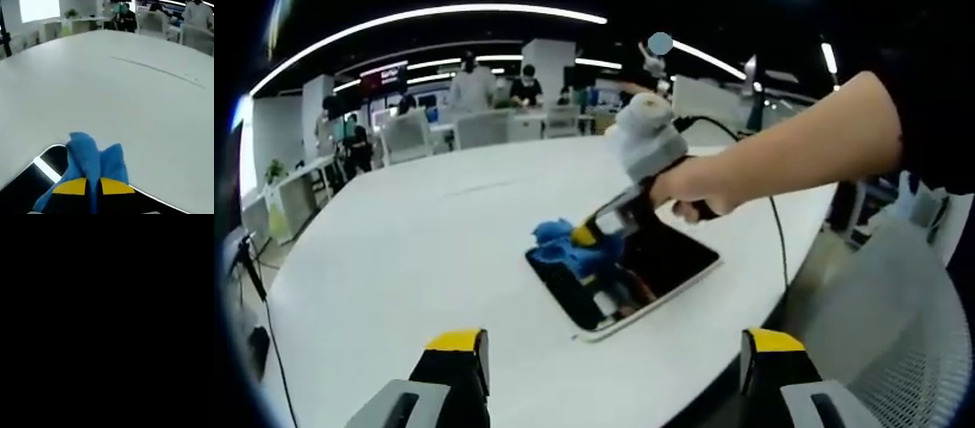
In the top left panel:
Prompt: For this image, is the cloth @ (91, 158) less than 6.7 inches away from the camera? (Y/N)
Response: Y

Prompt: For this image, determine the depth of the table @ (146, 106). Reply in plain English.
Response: It's about 9 inches away.

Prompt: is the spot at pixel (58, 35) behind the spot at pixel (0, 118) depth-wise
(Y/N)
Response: Y

